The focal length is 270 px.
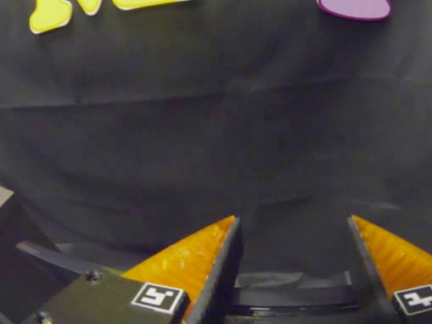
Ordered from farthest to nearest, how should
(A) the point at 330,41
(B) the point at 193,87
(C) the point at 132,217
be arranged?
(C) the point at 132,217
(B) the point at 193,87
(A) the point at 330,41

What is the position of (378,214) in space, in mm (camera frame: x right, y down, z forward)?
(375, 161, 565)

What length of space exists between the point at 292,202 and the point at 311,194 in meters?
0.048

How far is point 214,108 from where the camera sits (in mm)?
467

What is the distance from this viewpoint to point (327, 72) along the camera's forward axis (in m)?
0.404

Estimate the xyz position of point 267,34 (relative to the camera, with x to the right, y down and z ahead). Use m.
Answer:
(0.071, -0.226, 0.376)

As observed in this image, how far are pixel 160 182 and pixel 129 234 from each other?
26.1 cm

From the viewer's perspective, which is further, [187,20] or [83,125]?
[83,125]

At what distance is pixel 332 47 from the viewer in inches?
14.82

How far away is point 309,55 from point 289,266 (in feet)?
2.092

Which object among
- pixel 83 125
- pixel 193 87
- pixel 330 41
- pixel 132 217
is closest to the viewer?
pixel 330 41

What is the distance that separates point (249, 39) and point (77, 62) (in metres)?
0.326

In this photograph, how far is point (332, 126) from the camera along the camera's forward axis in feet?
1.530

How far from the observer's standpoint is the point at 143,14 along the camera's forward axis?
0.370 meters

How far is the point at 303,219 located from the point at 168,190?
318 mm

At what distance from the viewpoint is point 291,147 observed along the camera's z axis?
504 mm

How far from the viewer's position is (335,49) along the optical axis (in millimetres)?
378

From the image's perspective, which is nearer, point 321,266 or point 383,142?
point 383,142

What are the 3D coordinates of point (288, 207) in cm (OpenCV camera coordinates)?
(15.7, 12.3, 60.1)

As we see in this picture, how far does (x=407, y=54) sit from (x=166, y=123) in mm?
456

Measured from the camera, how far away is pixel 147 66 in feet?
1.406

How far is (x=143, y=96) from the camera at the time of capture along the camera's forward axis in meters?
0.466
